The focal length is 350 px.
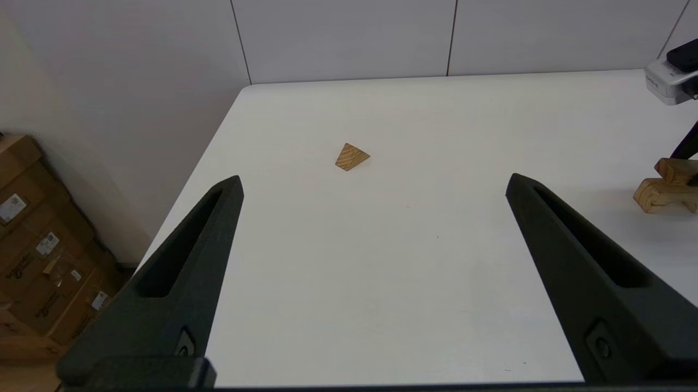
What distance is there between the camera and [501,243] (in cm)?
37.6

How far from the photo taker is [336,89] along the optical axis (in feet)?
2.239

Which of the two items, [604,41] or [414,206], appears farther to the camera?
[604,41]

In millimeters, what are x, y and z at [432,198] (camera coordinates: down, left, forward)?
(-3, -96, 433)

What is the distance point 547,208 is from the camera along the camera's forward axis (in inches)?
3.97

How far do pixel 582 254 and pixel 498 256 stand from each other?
299 mm

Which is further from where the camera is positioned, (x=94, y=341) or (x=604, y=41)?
(x=604, y=41)

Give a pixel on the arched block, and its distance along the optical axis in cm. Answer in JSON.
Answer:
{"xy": [662, 190], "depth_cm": 38.1}

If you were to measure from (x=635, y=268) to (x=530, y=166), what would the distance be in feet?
1.437

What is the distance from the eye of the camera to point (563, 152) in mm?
497

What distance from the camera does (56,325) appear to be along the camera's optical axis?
3.096 feet

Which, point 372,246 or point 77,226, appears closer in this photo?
point 372,246

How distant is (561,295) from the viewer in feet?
0.303

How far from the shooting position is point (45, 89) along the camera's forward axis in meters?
0.772

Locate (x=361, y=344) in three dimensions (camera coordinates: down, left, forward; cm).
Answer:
(12.2, -0.6, 29.9)

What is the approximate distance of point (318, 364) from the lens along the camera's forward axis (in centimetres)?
28.7

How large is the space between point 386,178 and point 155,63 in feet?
1.778

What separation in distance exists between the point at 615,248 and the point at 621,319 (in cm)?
2.1
